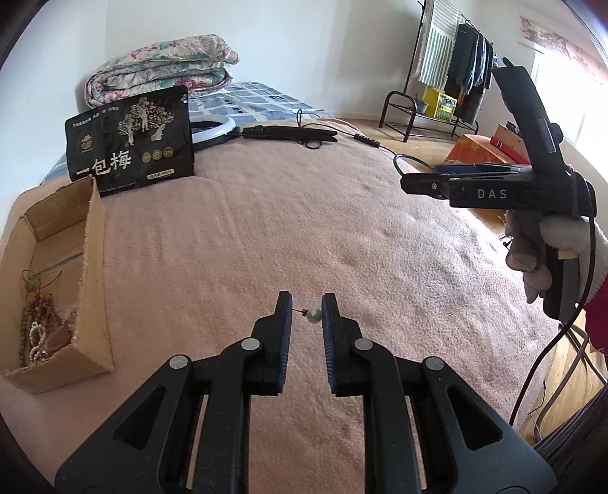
Prompt: What distance separates the spot at pixel (105, 250) from the spot at pixel (367, 56)? Answer in inches.
Response: 85.2

Prompt: The spot at pixel (299, 243) nearer to the lens than the spot at pixel (367, 56)? Write 1 for yes and 0 for no.
Response: 1

Prompt: quick q: the spot at pixel (336, 440) under 3 in from the cam? Write 1 for yes and 0 for no.
Response: 0

